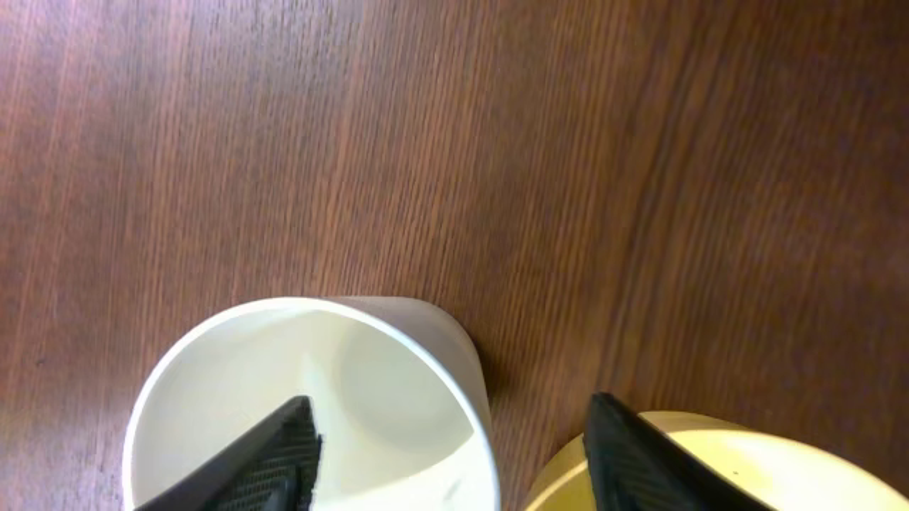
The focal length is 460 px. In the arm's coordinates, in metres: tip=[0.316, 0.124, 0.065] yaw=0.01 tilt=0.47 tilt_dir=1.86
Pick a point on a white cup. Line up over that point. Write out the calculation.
White cup: pixel (371, 354)
Where the gripper would land: (480, 346)
Error right in the picture ≈ -0.041 m
Error up in the picture ≈ -0.004 m
Picture right, in the arm's axes = (cos(yaw), sin(yaw)) = (cos(0.01), sin(0.01)) = (1.000, 0.010)
Picture up, in the arm's axes = (-sin(yaw), cos(yaw)) = (-0.010, 1.000)
Move = error right × picture right + error up × picture up = -0.041 × (1.000, 0.010) + (-0.004) × (-0.010, 1.000) = (-0.041, -0.004) m
New position = tip + move = (0.316, 0.124) + (-0.041, -0.004) = (0.275, 0.120) m
Distance to move = √((-0.041)² + (-0.004)²) = 0.041 m
Lined up already (within 0.02 m)? 0.041 ≥ 0.02, so no
